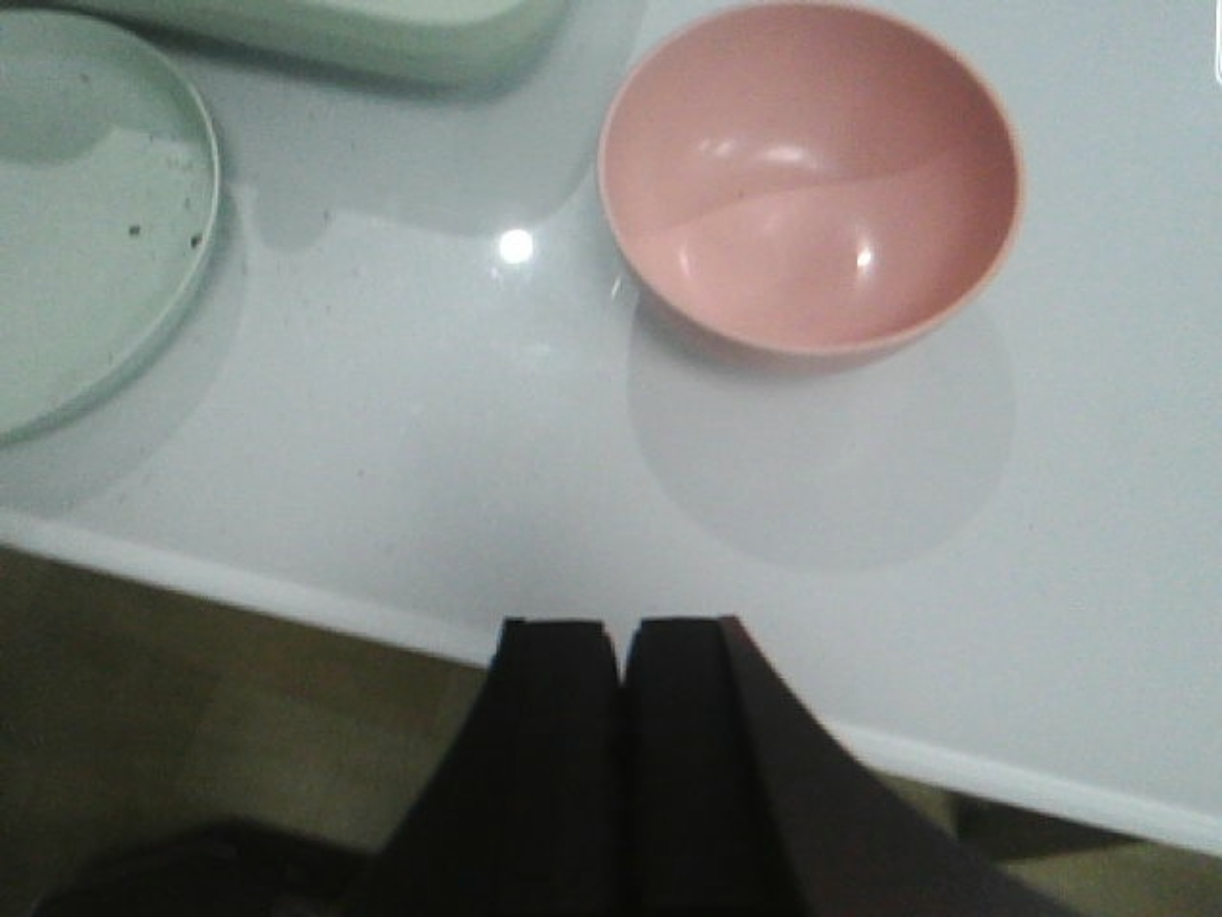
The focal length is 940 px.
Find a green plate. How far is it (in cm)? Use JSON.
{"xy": [107, 142], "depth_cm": 37.0}
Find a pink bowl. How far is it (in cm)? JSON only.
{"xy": [808, 167], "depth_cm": 35.3}
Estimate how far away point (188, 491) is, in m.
0.322
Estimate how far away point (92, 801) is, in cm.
110.1
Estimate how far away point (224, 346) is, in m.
0.343
